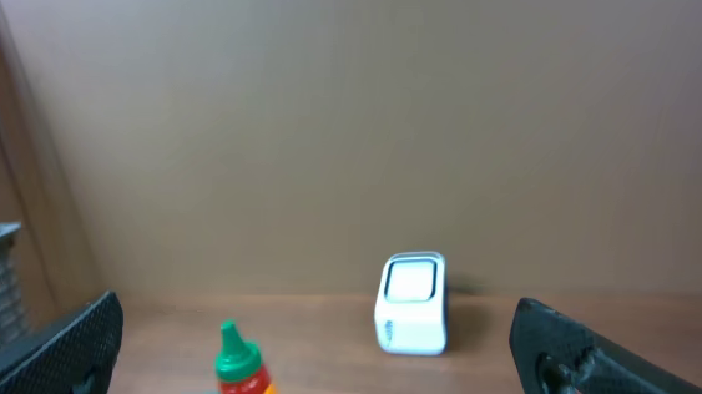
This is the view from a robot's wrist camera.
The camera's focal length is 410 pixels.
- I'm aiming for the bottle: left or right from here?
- left
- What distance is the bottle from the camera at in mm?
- about 332 millimeters
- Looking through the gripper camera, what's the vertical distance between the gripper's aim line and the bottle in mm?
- down: 221 millimeters
